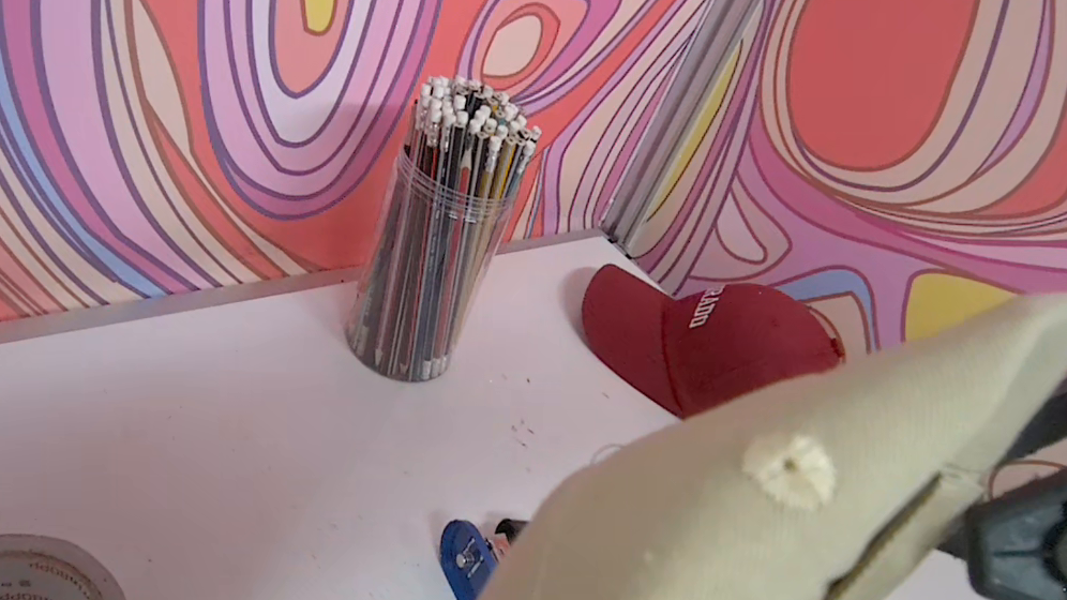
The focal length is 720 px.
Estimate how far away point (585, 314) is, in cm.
66.4
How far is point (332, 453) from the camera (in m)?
0.47
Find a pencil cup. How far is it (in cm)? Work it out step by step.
Location: (440, 231)
Opposite edges: (372, 257), (474, 291)
Size in the image = √((474 - 372)² + (291 - 257)²) = 108 px
Real size ≈ 7.3 cm
Distance from the camera = focal length × real size / size in the image = 720 × 7.3 / 108 = 48.7 cm
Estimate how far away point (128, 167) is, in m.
0.47
